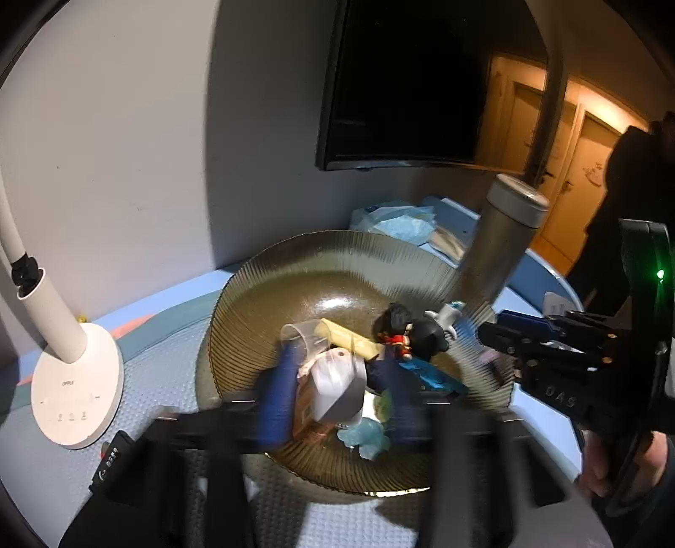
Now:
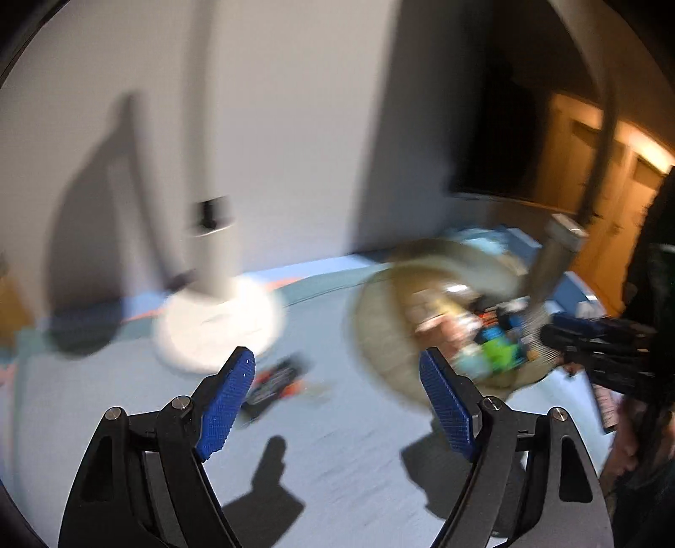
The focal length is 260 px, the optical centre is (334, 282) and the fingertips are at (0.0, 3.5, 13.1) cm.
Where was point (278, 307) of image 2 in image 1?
[121, 361]
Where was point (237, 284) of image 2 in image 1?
[87, 336]
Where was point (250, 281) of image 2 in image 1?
[101, 329]
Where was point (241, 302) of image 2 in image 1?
[87, 359]
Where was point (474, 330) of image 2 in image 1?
[376, 366]
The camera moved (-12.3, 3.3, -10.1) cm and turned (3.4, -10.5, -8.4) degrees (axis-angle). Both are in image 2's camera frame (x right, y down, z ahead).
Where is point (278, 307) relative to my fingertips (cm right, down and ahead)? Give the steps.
Same point in image 1: (121, 361)
Lens distortion: too large to triangulate
Depth by eye ≈ 32.0 cm
Right of the camera ≈ -7.1 cm
Down from the camera ≈ 3.2 cm
From the fingertips = (right, down, depth) − fingertips = (-7.1, 3.2, 32.0) − (0.0, 3.5, 13.1) = (-7.1, -0.3, 18.9) cm
If I closed now, would that point be between the fingertips? no
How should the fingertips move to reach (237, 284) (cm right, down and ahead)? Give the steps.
Same point in image 1: (87, 336)
Lens distortion: too large to triangulate
Depth by eye ≈ 32.0 cm
Right of the camera ≈ -12.6 cm
Down from the camera ≈ 0.3 cm
From the fingertips = (right, down, depth) − fingertips = (-12.6, 0.3, 32.0) − (0.0, 3.5, 13.1) = (-12.6, -3.2, 18.9) cm
If I closed now, would that point be between the fingertips? no
